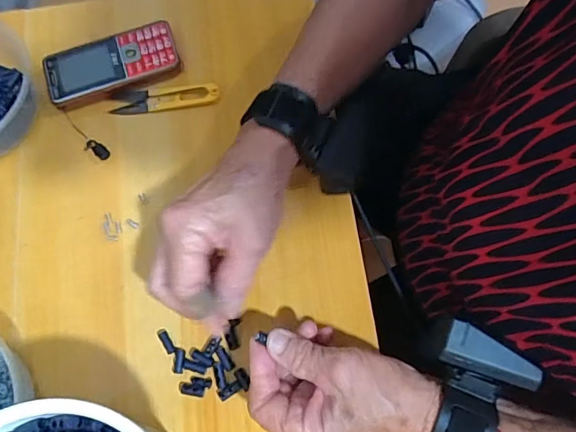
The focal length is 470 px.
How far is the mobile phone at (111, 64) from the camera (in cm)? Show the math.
Edge pixels: (46, 84), (174, 41)
Physical size parallel to the image plane: about 13.1 cm
Size in pixels = sqrt((174 - 46)^2 + (84 - 41)^2) = 135 px
Distance = focal length * physical size / size in pixels = 470 * 13.1 / 135 = 45.6 cm
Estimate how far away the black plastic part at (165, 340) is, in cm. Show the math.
Edge pixels: (160, 329), (172, 353)
Physical size parallel to the image plane: about 2.2 cm
Size in pixels = sqrt((172 - 160)^2 + (353 - 329)^2) = 27 px
Distance = focal length * physical size / size in pixels = 470 * 2.2 / 27 = 38.3 cm
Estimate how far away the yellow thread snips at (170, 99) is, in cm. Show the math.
Edge pixels: (109, 110), (218, 99)
Physical size parallel to the image plane: about 10.5 cm
Size in pixels = sqrt((218 - 109)^2 + (110 - 99)^2) = 110 px
Distance = focal length * physical size / size in pixels = 470 * 10.5 / 110 = 44.9 cm
